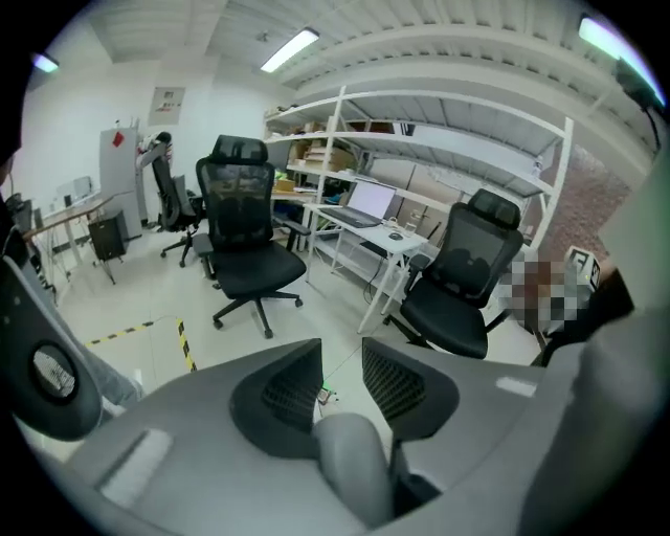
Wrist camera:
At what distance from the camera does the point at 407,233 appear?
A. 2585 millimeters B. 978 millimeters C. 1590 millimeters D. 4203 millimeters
B
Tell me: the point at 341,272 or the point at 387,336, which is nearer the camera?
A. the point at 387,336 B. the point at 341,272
A
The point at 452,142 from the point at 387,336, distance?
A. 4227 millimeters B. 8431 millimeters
A
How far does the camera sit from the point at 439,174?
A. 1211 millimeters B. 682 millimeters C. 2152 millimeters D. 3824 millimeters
C
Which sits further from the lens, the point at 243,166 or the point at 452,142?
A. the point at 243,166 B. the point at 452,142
B
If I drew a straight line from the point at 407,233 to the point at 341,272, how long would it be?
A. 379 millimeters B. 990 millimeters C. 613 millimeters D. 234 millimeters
B
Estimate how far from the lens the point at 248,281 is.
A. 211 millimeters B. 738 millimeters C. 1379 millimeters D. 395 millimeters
B
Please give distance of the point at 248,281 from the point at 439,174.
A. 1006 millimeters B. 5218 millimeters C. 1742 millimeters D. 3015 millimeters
D
